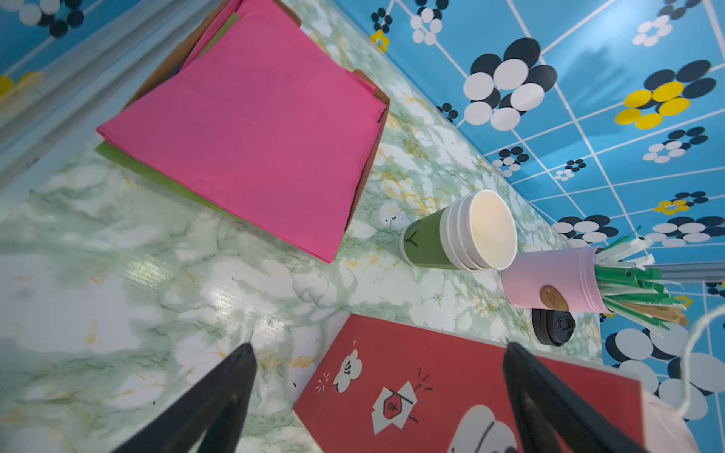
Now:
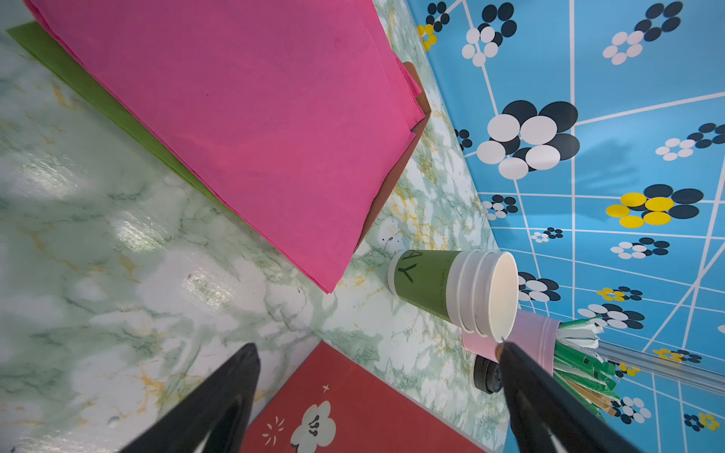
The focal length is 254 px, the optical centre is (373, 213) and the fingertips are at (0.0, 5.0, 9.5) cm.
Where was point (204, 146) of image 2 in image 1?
[210, 179]
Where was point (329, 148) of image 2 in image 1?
[302, 157]
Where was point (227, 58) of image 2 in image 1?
[212, 120]
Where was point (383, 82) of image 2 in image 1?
[338, 92]
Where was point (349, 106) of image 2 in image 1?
[312, 121]
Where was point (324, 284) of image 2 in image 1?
[324, 256]
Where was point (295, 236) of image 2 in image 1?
[288, 225]
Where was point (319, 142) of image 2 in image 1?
[293, 154]
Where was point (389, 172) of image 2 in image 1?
[367, 160]
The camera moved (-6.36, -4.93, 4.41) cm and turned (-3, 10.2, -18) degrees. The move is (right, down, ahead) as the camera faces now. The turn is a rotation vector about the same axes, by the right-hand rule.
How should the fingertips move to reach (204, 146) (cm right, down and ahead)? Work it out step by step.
Same point in image 1: (210, 179)
Lens distortion: small
Corrected for the turn = (210, 179) rotated by (3, -10.2, 18) degrees = (160, 95)
Parallax in y = 95 − 146 = -51 px
Pixels from centre = 95 − 213 = -118 px
Depth = (focal length × move down − pixels from centre × move ahead) / parallax = (254 × (-4.93) − (-118) × 4.41) / (-51) = (-1252.22 − (-520.38)) / (-51) = -731.84 / (-51) = 14.3 cm
Right of the camera ≈ -9.6 cm
Down from the camera ≈ -3.5 cm
Offset = (right, down, depth) − fingertips = (-9.6, -3.5, 14.3) − (0.0, 5.0, 9.5) = (-9.6, -8.5, 4.8) cm
Is that point where the fingertips would close? no
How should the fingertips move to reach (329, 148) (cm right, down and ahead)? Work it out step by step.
Same point in image 1: (302, 157)
Lens distortion: small
Corrected for the turn = (302, 157) rotated by (3, -10.2, 18) degrees = (275, 111)
Parallax in x = 275 − 329 = -54 px
Pixels from centre = 275 − 373 = -98 px
Depth = (focal length × move right − pixels from centre × move ahead) / parallax = (254 × (-6.36) − (-98) × 4.41) / (-54) = (-1615.44 − (-432.18)) / (-54) = -1183.26 / (-54) = 21.9 cm
Right of the camera ≈ -3.9 cm
Down from the camera ≈ -5.2 cm
Offset = (right, down, depth) − fingertips = (-3.9, -5.2, 21.9) − (0.0, 5.0, 9.5) = (-3.9, -10.2, 12.4) cm
Is that point where the fingertips would close? no
